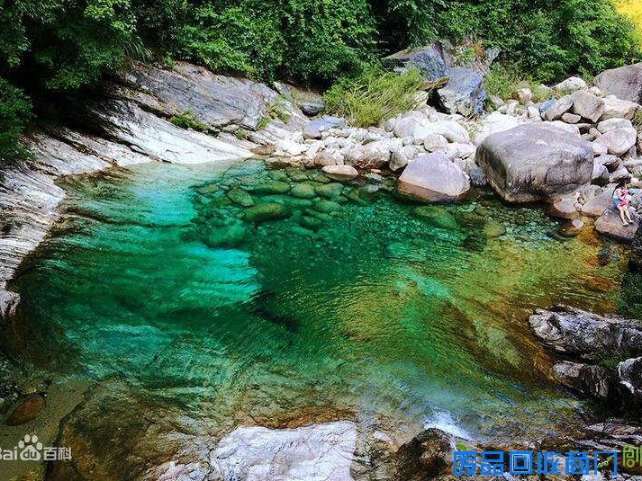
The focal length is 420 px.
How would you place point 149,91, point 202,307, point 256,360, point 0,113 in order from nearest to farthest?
point 256,360, point 202,307, point 0,113, point 149,91

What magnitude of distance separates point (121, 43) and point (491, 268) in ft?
28.4

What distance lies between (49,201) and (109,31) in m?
3.90

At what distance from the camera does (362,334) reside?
198 inches

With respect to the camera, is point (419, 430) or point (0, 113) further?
point (0, 113)

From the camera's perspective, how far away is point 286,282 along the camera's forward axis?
606 centimetres

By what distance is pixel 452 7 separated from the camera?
15.3 meters

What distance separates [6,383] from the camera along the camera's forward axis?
379 cm

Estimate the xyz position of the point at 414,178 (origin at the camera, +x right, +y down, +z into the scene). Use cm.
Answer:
(218, -145, 991)

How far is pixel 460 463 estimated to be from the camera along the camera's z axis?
2993mm

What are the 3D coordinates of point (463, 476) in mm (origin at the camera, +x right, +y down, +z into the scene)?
(960, 1593, 2875)

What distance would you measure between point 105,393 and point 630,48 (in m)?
19.2

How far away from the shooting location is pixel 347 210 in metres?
8.67

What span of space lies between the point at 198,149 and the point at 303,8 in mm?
5618

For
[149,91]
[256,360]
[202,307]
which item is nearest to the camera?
[256,360]

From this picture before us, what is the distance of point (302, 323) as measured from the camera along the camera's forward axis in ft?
17.0

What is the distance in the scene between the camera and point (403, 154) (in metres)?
10.7

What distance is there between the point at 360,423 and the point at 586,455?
68.9 inches

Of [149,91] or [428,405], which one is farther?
[149,91]

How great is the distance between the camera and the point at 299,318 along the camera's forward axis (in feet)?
17.2

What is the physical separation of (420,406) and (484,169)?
7501 mm

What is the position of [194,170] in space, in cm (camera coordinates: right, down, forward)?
(-283, -158, 948)

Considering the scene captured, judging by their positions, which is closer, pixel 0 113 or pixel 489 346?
pixel 489 346
